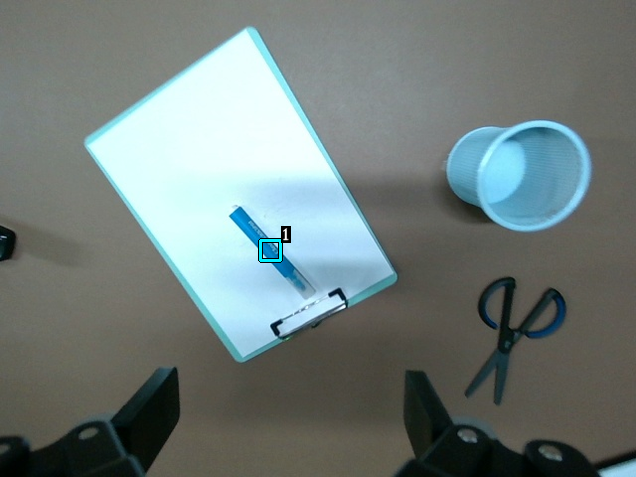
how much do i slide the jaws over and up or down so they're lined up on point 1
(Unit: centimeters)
Left 4.1 cm; up 1.7 cm
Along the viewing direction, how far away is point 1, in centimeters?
42.5 cm
